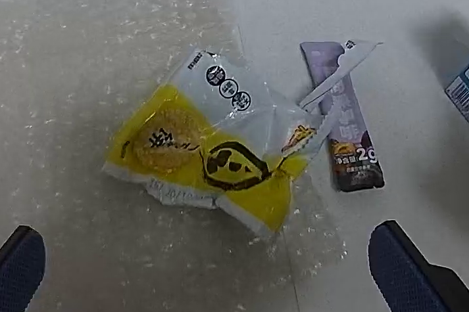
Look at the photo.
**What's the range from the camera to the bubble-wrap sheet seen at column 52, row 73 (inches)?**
Around 8.9 inches.

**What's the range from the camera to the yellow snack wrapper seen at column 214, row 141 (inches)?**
Around 7.4 inches.

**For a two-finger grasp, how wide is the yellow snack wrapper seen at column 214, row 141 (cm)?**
Around 7.7 centimetres.

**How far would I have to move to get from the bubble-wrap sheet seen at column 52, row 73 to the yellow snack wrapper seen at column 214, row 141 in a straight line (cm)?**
Around 10.7 centimetres.

